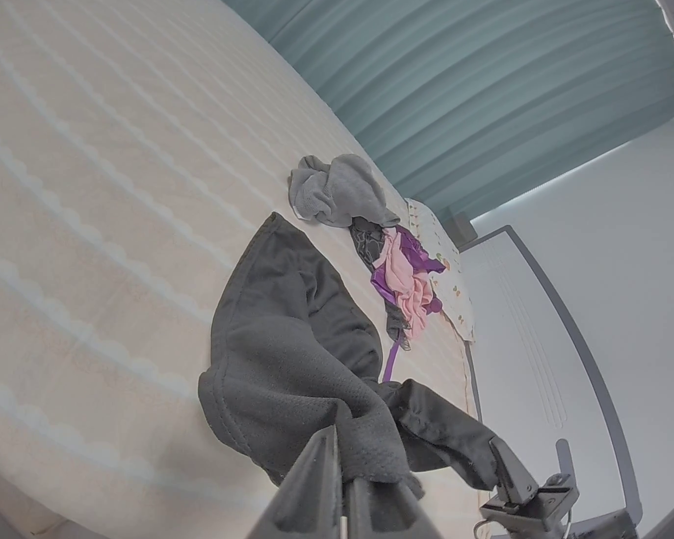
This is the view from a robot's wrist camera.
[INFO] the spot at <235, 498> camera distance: 16.0cm
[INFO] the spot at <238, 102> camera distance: 49.2cm
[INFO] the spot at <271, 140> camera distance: 52.3cm
